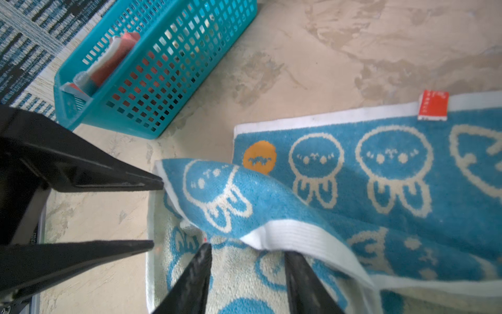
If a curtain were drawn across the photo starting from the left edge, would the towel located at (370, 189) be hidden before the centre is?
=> no
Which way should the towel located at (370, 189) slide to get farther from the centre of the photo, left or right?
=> right
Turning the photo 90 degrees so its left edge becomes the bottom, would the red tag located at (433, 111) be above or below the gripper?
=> above
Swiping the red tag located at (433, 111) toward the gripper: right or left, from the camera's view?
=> left
